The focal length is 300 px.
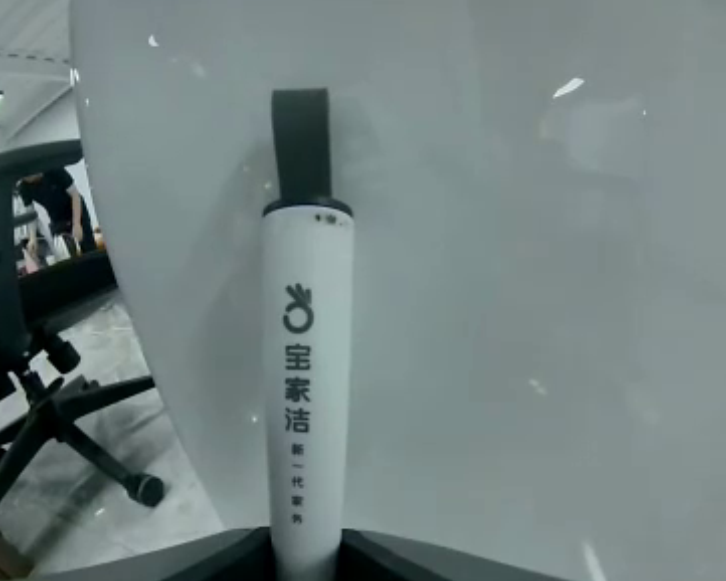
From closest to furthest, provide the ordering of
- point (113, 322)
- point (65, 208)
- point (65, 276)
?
point (65, 276), point (113, 322), point (65, 208)

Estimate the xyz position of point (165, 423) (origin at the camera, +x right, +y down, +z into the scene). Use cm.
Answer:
(-49.9, 31.7, 60.7)

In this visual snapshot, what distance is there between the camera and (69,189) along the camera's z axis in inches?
70.22

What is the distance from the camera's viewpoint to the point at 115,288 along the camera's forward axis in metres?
0.42

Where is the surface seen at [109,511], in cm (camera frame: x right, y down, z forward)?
(-47.3, 39.2, 33.8)

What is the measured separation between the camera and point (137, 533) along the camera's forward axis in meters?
0.31

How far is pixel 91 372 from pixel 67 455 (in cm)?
55.2

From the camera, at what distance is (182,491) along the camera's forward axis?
0.41 m

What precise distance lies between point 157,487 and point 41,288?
0.40 meters

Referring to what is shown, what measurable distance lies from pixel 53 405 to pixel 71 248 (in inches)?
75.43

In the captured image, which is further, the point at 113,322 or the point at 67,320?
the point at 113,322

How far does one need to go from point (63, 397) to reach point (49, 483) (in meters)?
0.22

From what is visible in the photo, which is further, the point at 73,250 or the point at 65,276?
the point at 73,250

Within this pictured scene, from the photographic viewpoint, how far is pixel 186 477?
44.6cm

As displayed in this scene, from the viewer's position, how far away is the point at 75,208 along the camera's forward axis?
1816 millimetres

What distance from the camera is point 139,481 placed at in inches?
14.12

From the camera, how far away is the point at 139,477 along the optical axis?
36.5 cm
